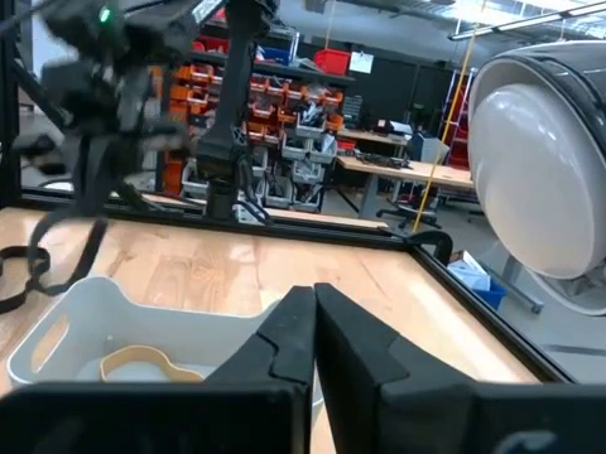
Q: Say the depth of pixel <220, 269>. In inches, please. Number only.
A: 22.5
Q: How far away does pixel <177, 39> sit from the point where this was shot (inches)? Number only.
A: 18.3
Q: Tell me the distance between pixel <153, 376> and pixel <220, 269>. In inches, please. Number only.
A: 9.5
